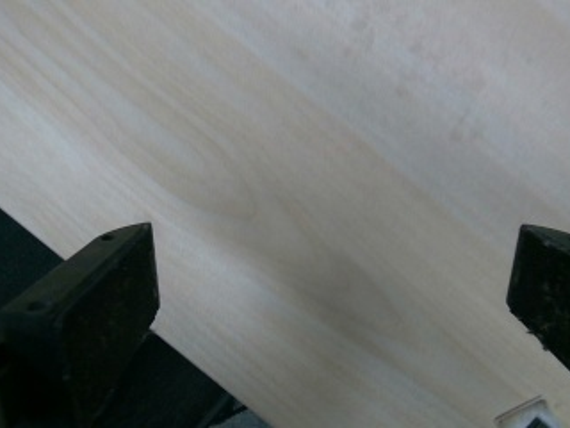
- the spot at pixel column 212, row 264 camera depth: 155 mm.
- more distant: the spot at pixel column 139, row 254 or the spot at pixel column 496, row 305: The spot at pixel column 496, row 305.
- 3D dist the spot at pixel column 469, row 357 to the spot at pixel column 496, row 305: 23 mm.
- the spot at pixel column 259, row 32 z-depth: 149 mm.
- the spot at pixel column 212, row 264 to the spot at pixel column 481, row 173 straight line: 111 mm.
